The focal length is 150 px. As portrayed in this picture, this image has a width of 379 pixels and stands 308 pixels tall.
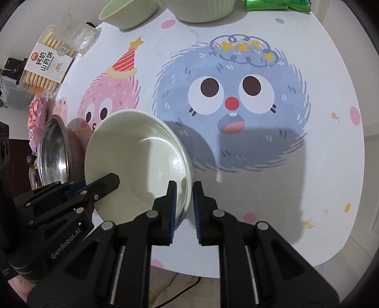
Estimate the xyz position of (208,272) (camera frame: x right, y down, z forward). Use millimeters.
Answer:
(33, 162, 139)

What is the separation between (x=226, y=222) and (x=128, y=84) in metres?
0.204

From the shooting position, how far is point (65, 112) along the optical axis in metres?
0.256

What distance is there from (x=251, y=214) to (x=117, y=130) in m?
0.162

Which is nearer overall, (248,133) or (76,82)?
(248,133)

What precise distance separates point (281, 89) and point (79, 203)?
0.735 feet

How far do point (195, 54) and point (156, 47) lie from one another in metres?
0.065

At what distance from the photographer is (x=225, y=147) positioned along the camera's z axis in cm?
14.0

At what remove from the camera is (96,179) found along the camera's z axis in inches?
5.43

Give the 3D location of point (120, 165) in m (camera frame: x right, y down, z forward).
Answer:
(-0.073, 0.020, 0.160)

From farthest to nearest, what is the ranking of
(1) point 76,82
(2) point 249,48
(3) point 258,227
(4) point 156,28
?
(1) point 76,82, (4) point 156,28, (2) point 249,48, (3) point 258,227

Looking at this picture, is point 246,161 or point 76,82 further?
point 76,82

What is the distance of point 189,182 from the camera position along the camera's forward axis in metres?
0.095

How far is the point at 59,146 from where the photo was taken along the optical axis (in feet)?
0.768

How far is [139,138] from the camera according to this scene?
15.5 centimetres

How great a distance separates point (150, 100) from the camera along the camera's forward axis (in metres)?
0.171

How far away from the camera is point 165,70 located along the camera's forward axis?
0.543ft
